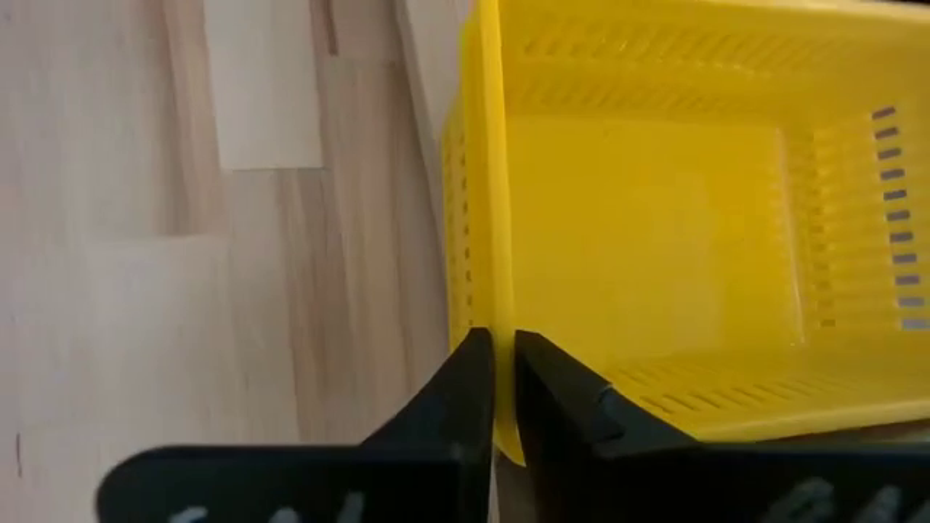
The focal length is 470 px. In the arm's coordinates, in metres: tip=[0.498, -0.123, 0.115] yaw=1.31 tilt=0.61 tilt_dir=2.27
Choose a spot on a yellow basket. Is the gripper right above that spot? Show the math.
Yellow basket: pixel (494, 311)
Where the gripper would land: (390, 335)
Offset right in the picture ≈ -0.006 m (measured in the arm's xy plane; from this camera angle, the point appears right of the landing spot)
Offset up in the picture ≈ 0.008 m
Picture right, in the arm's axes = (cos(yaw), sin(yaw)) = (cos(1.31), sin(1.31)) = (0.258, 0.966)
Picture up, in the arm's axes = (-sin(yaw), cos(yaw)) = (-0.966, 0.258)
Move = offset right × picture right + offset up × picture up = -0.006 × (0.258, 0.966) + 0.008 × (-0.966, 0.258) = (-0.009, -0.004) m
Target = tip + move = (0.498, -0.123) + (-0.009, -0.004) = (0.489, -0.127) m
Distance to move = √((-0.009)² + (-0.004)²) = 0.010 m
Lined up (within 0.02 m)? 0.010 < 0.02, so yes
